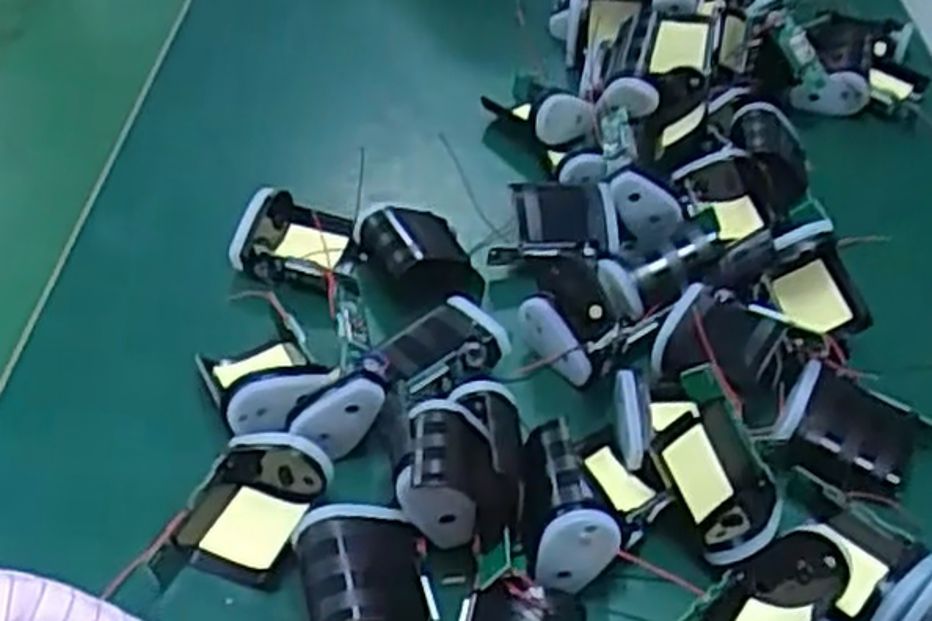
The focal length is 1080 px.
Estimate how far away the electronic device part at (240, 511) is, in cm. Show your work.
Edge pixels: (267, 432), (164, 588)
Actual span ≈ 5.6 cm
Span in the image = sqrt((267 - 164)^2 + (588 - 432)^2) = 187 px
Depth = focal length * actual span / span in the image = 1080 * 5.6 / 187 = 32.3 cm
